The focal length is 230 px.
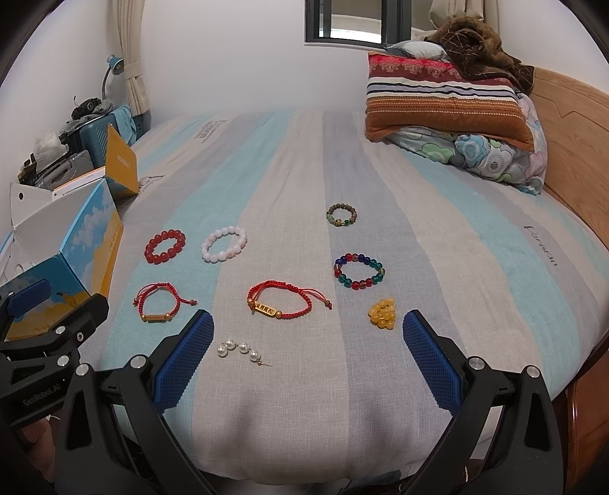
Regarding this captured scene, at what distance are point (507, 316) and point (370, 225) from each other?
0.886 feet

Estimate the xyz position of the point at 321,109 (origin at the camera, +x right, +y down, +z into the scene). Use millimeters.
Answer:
(58, -739, 1097)

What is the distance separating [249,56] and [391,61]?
72.6 centimetres

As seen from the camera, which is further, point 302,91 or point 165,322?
point 302,91

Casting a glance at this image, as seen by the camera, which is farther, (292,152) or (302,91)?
(302,91)

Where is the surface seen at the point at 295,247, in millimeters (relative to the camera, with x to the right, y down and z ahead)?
(-22, -2, 340)

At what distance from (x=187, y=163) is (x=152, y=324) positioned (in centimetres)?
59.4

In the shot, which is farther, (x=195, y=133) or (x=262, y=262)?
(x=195, y=133)

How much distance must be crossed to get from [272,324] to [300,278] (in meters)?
0.073

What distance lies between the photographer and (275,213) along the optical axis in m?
0.408

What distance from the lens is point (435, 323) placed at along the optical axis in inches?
9.59

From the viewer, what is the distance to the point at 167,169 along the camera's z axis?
0.632m

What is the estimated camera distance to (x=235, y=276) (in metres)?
0.292

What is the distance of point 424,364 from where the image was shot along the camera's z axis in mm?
85

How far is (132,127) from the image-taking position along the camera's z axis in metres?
0.920

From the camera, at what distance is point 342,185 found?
514mm

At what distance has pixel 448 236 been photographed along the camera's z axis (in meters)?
0.372
